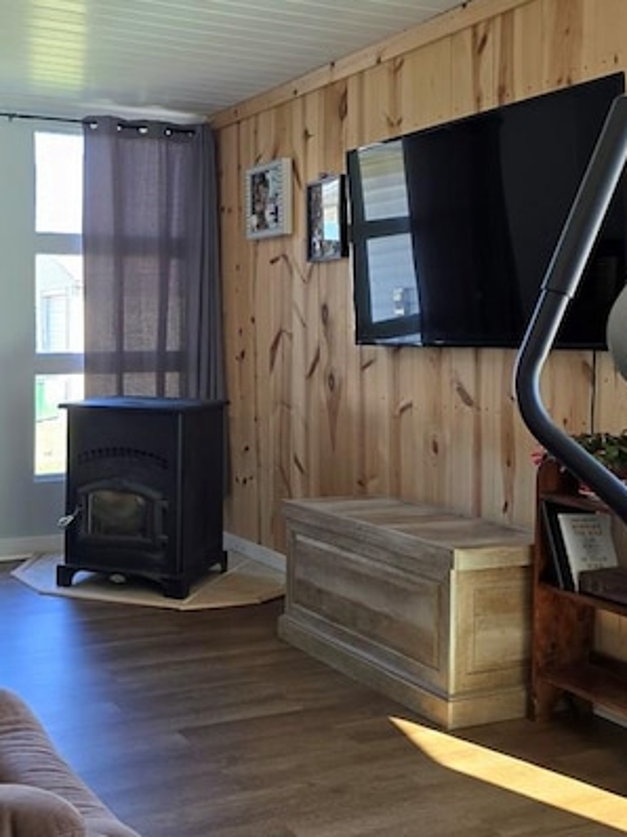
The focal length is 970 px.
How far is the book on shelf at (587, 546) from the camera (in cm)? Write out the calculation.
Opposite edges: (561, 512), (577, 589)
Physical size: about 24.8 cm
Size in the image = sqrt((577 - 561)^2 + (589 - 512)^2) = 79 px
Distance = focal length * physical size / size in the image = 970 * 24.8 / 79 = 304.5 cm
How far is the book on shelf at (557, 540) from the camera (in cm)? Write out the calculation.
Opposite edges: (560, 504), (558, 587)
Physical size: about 26.2 cm
Size in the image = sqrt((560 - 558)^2 + (587 - 504)^2) = 83 px
Distance = focal length * physical size / size in the image = 970 * 26.2 / 83 = 306.2 cm
